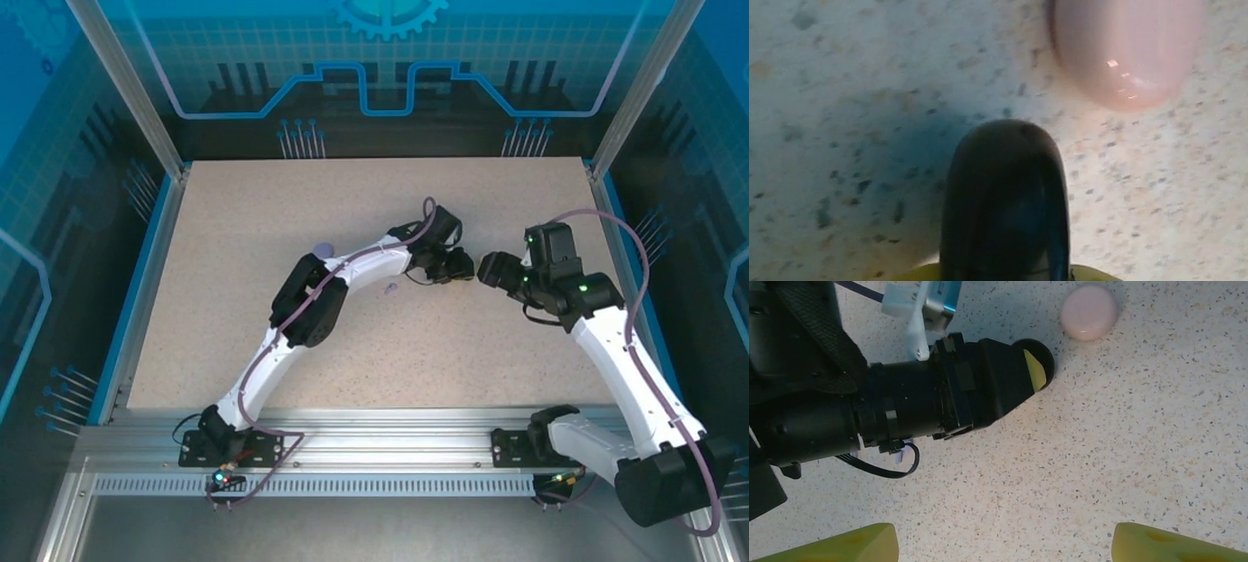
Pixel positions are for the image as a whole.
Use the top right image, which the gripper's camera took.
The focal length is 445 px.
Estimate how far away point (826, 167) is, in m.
0.08
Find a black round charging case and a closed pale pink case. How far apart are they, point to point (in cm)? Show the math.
Black round charging case: at (1003, 196), depth: about 6.6 cm
Closed pale pink case: at (1126, 13), depth: about 10.1 cm
Gap in the image plane: about 4.6 cm
Depth gap = 10.1 - 6.6 = 3.5 cm
Straight-line distance = sqrt(gap in the image plane^2 + depth gap^2) = sqrt(4.6^2 + 3.5^2) = 5.8 cm
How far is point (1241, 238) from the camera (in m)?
0.23
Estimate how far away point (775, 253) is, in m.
0.08
